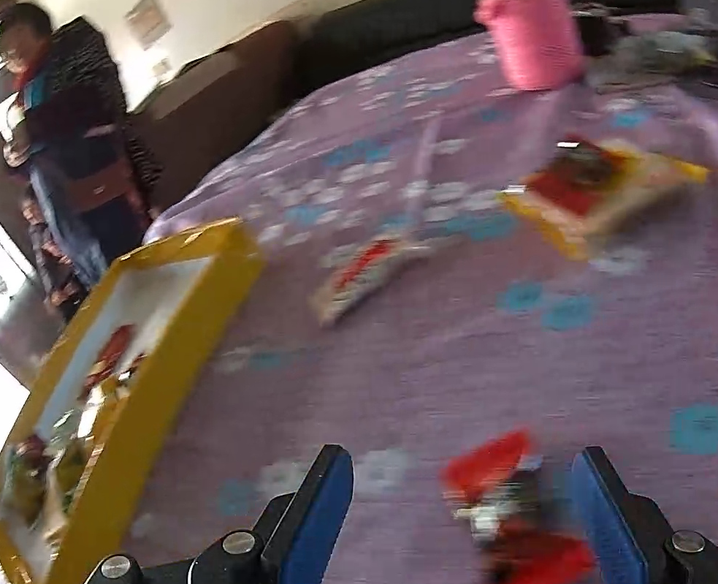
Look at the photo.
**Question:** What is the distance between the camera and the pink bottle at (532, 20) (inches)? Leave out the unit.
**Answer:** 13.1

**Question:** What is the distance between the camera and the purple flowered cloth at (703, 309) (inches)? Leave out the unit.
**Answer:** 5.9

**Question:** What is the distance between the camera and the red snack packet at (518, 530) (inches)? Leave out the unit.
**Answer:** 4.7

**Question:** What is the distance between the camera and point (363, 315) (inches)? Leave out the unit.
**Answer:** 10.0

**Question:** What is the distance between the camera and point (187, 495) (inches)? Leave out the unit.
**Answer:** 8.6

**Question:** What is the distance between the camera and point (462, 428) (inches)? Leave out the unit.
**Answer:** 6.8

